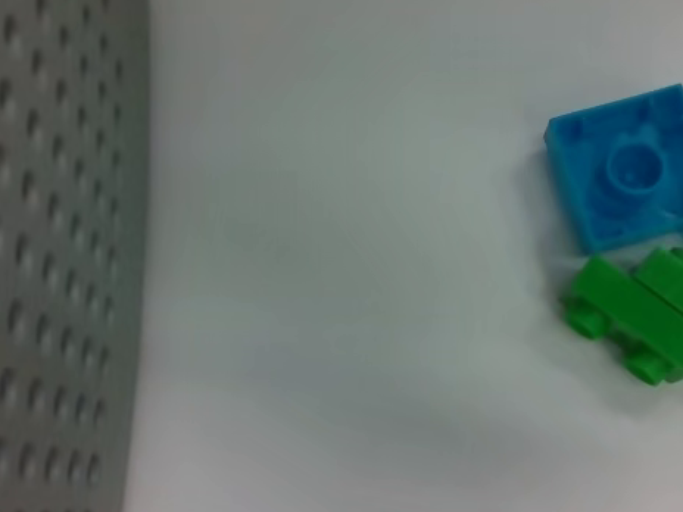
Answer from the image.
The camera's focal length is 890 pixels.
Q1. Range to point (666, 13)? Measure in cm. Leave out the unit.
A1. 22.6

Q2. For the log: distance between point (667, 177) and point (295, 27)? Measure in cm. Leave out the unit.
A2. 9.7

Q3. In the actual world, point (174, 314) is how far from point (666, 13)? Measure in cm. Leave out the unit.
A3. 14.1

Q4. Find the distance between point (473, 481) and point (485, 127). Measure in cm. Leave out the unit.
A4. 8.5

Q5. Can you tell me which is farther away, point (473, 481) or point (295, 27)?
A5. point (295, 27)

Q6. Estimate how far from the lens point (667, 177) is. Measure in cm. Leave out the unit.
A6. 20.4

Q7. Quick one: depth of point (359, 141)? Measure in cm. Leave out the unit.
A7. 22.0

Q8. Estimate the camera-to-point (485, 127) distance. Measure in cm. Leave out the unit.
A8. 22.0

